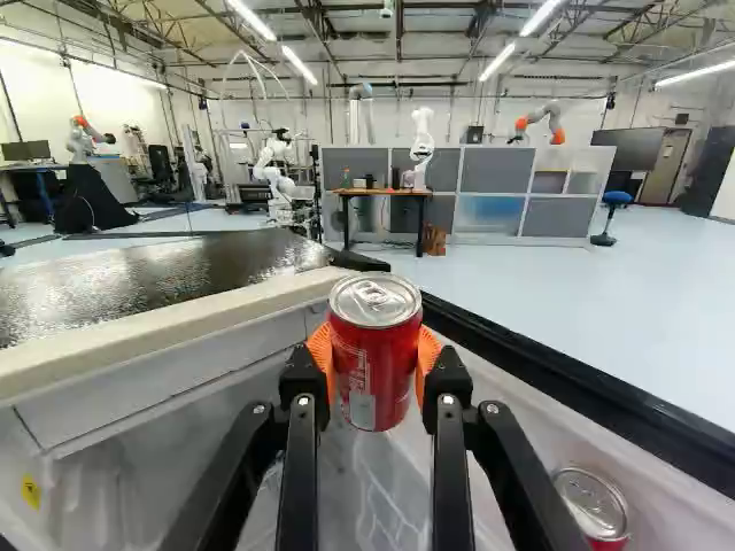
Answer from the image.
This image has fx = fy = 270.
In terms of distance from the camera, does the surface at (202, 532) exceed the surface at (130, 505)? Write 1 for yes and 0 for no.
0
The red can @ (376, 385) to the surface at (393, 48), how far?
about 9.24m
